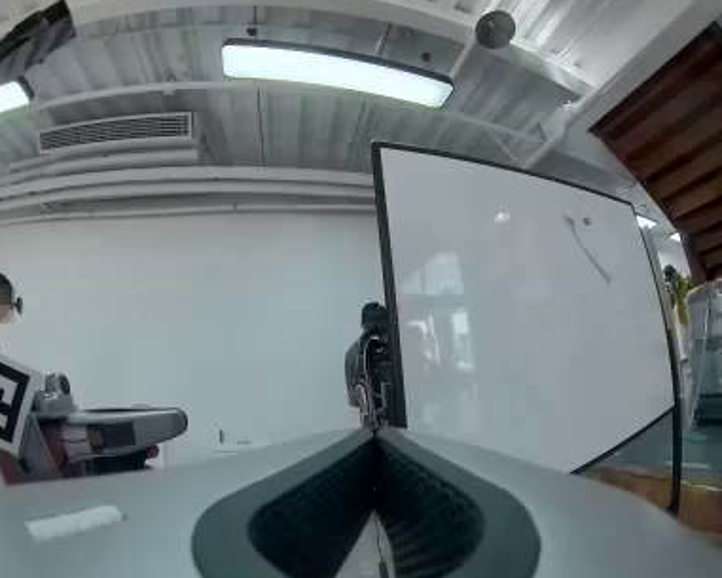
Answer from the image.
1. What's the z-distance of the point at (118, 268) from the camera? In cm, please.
212.1 centimetres
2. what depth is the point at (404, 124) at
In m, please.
2.047 metres
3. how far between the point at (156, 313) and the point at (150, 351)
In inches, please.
12.4 inches
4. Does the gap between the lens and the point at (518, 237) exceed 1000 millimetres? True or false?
false
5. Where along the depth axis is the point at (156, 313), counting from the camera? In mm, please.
2116 millimetres
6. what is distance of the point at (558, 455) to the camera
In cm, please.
57.0 centimetres
